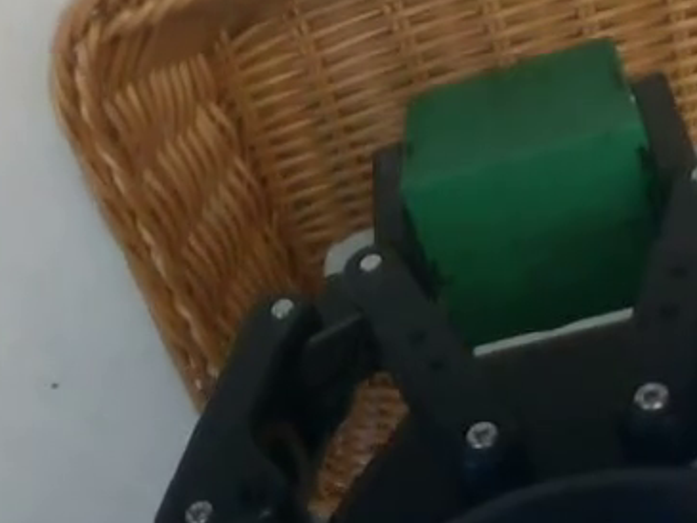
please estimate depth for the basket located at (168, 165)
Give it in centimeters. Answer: Looks like 34.0 cm.
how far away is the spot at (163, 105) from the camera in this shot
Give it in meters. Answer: Approximately 0.340 m.
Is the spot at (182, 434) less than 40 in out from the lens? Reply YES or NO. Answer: YES
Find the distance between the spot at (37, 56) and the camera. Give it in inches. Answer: Looks like 14.9 in.
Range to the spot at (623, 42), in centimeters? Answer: About 34.9 cm.
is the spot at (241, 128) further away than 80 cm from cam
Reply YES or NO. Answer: NO
